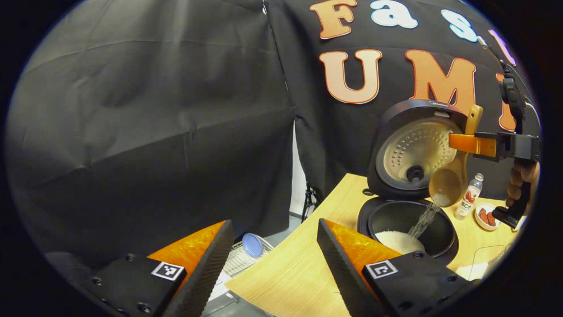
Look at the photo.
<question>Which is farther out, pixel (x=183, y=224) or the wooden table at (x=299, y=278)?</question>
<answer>pixel (x=183, y=224)</answer>
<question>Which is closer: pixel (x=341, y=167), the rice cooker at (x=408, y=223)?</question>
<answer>the rice cooker at (x=408, y=223)</answer>
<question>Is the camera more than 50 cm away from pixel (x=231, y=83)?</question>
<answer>yes</answer>
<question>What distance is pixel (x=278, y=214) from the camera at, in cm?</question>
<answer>138 cm</answer>
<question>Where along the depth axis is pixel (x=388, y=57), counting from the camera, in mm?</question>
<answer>600 mm</answer>
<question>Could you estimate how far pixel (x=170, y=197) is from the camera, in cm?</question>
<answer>53 cm</answer>
